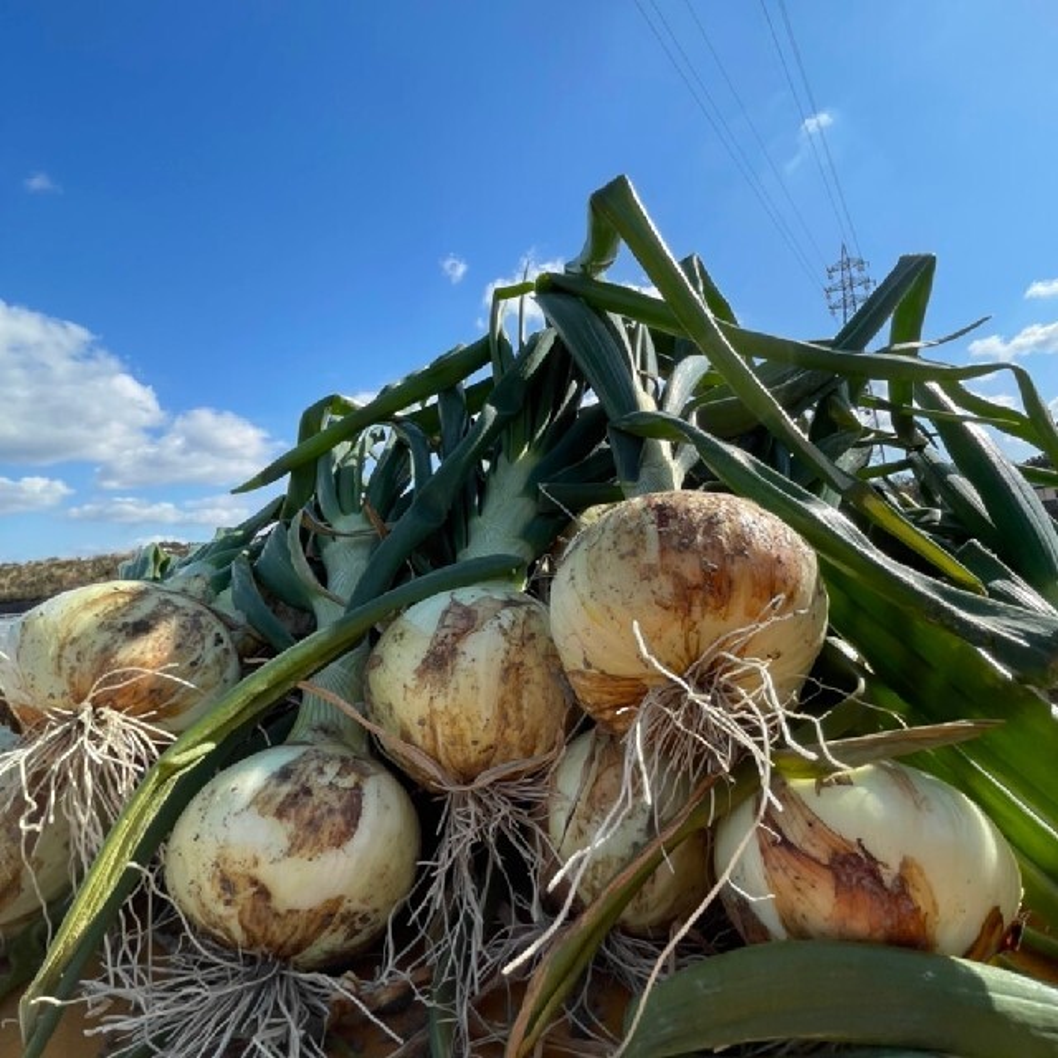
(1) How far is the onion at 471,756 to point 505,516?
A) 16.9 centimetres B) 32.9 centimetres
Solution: A)
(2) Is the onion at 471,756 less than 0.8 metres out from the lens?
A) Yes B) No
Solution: A)
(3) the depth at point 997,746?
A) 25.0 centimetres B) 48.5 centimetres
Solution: B)
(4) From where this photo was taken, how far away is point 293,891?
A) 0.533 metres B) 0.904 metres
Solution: A)
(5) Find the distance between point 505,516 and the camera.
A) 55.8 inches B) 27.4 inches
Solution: B)
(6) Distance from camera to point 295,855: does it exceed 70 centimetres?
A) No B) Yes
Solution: A)
